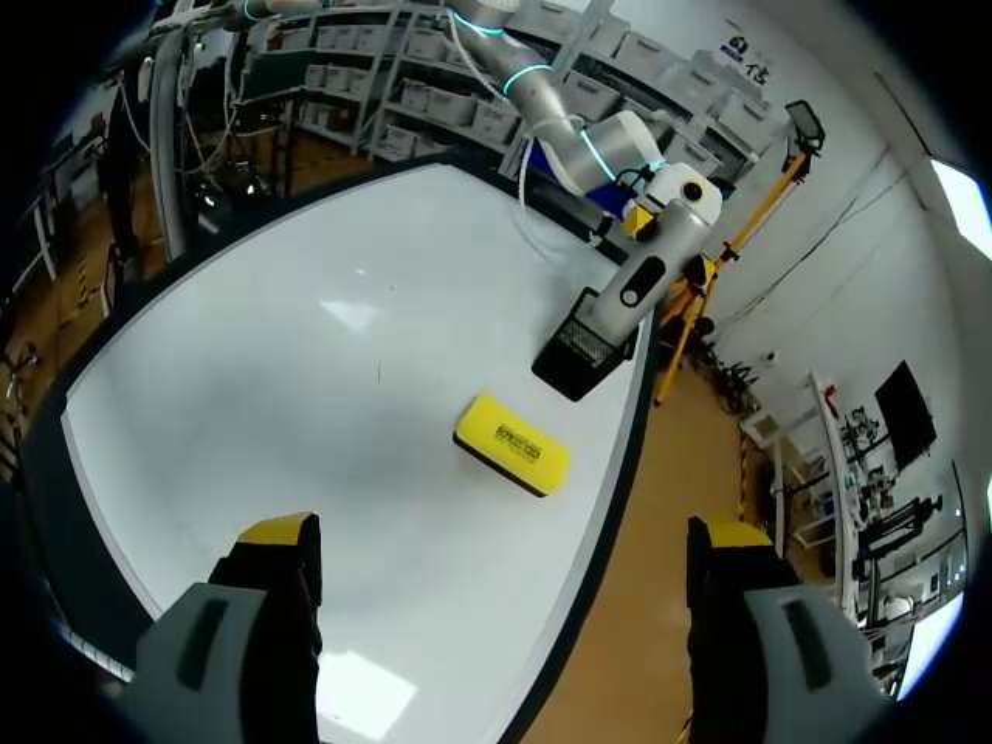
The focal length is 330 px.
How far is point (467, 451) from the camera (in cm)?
30.1
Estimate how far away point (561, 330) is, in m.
0.354
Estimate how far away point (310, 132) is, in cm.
215.9
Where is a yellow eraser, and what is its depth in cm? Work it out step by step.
Location: (521, 453)
Opposite edges: (466, 414), (563, 481)
Span in pixels = √((563 - 466)² + (481 - 414)²) = 118 px
Physical span ≈ 10.9 cm
Distance = focal length · physical span / span in pixels = 330 · 10.9 / 118 = 30.5 cm
